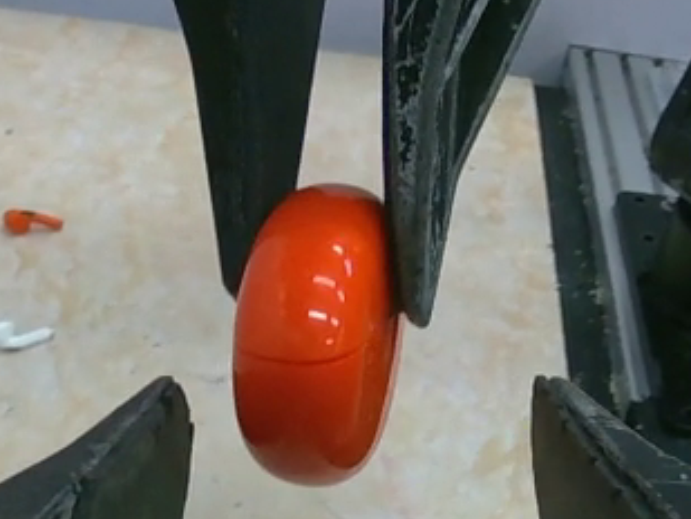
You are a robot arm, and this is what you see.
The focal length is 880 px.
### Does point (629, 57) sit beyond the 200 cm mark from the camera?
No

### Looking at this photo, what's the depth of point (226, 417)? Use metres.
It's 0.418 m away.

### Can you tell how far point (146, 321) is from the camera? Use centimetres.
46.2 cm or so.

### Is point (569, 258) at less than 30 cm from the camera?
No

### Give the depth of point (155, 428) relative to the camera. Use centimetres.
Point (155, 428) sits about 12.2 cm away.

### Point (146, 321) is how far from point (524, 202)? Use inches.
The distance is about 10.2 in.

